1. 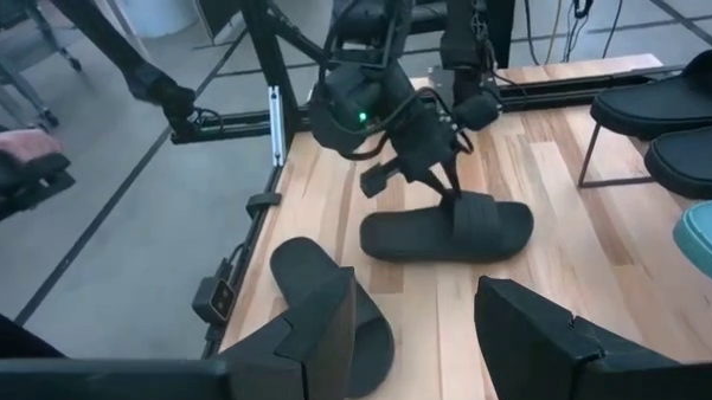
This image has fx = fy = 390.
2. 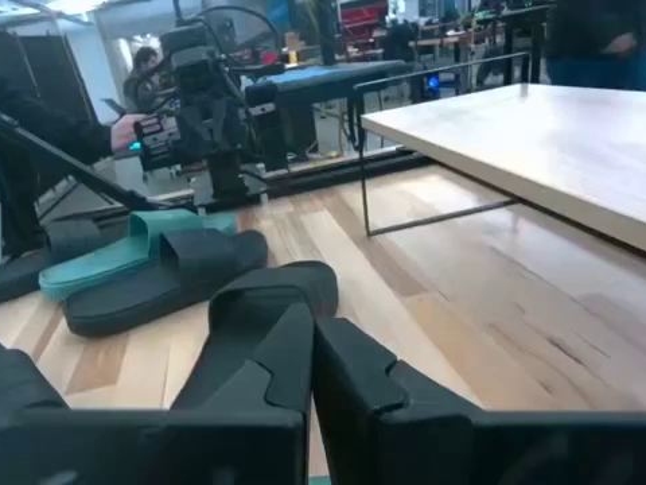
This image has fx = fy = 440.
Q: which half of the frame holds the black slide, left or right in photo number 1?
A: right
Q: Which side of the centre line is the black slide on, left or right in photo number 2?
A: left
